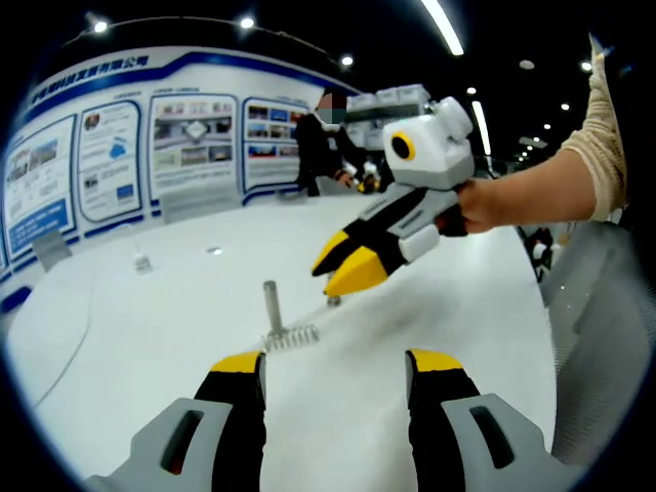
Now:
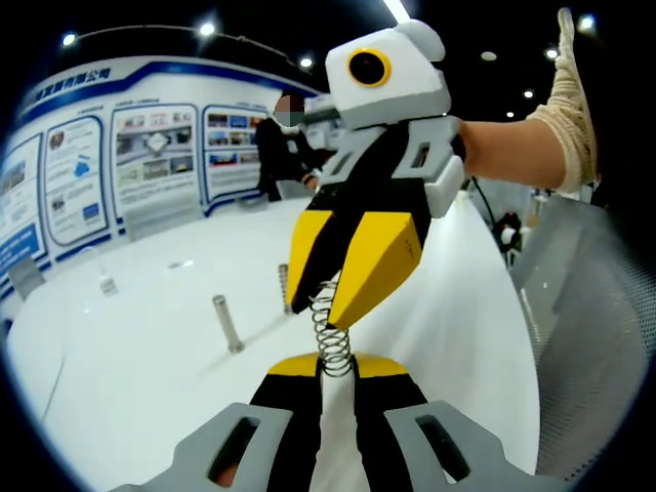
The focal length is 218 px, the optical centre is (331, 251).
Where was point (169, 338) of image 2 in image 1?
[208, 318]
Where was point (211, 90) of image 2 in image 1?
[252, 83]
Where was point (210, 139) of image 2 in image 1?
[250, 131]
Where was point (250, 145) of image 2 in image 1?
[290, 139]
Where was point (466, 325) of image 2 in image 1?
[496, 331]
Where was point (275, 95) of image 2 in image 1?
[316, 92]
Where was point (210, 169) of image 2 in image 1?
[249, 160]
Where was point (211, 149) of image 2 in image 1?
[251, 140]
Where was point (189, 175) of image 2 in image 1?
[227, 164]
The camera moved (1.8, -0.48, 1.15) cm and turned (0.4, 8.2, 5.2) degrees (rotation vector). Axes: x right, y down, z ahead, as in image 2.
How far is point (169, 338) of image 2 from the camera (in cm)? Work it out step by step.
Same point in image 1: (208, 318)
Lens distortion: too large to triangulate
Estimated depth ≈ 18.0 cm
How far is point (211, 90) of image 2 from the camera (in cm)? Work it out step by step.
Same point in image 1: (252, 83)
Lens distortion: too large to triangulate
Estimated depth ≈ 162.8 cm
